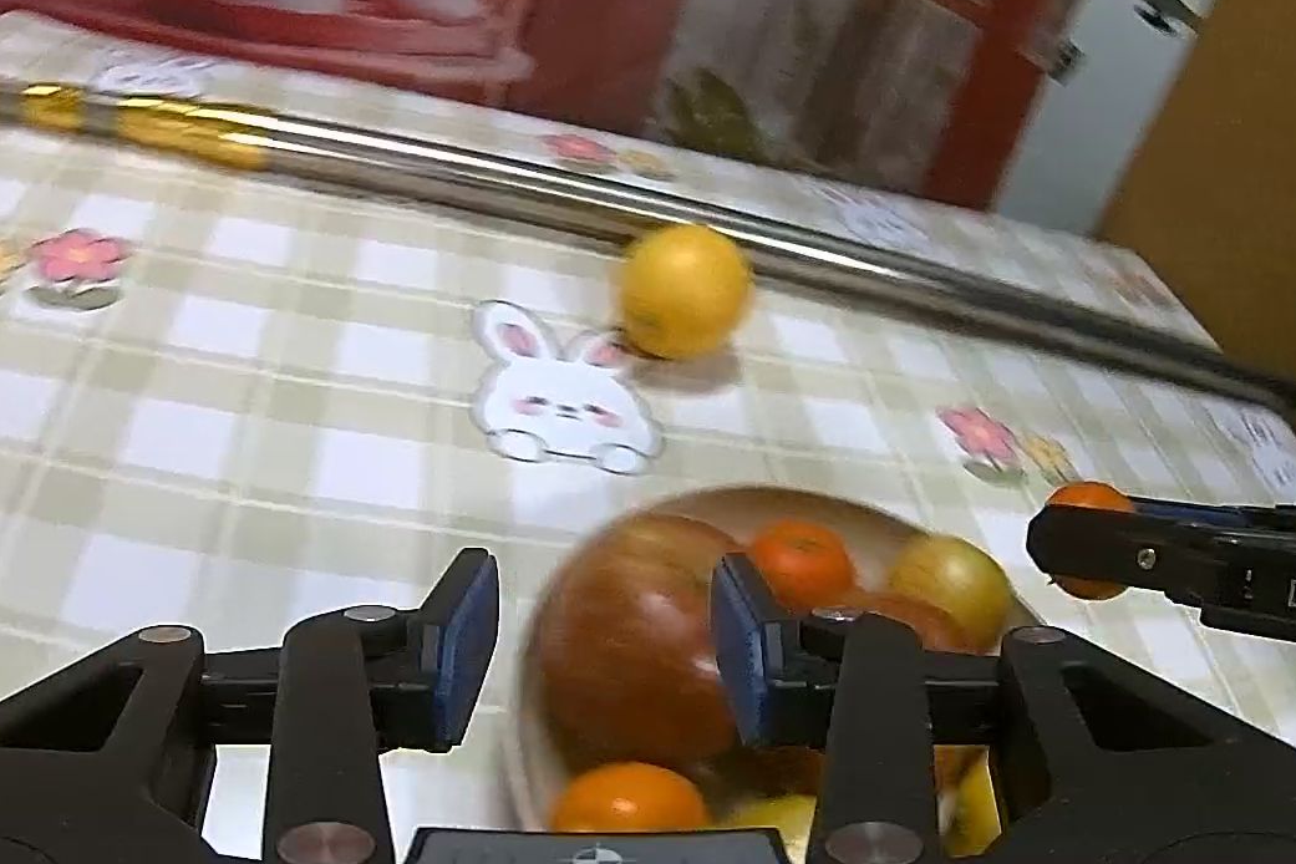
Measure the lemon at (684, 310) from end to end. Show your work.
Physical size ≈ 5.7 cm
Edge pixels: (684, 224), (684, 359)
Size in the image = 359 - 224 = 135 px
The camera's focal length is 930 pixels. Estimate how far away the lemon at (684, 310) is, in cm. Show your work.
Depth = focal length * physical size / size in the image = 930 * 5.7 / 135 = 39.3 cm
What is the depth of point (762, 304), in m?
0.461
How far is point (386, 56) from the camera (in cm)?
72.5
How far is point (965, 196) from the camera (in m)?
0.897
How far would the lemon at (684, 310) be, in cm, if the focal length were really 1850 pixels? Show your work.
Depth = focal length * physical size / size in the image = 1850 * 5.7 / 135 = 78.1 cm
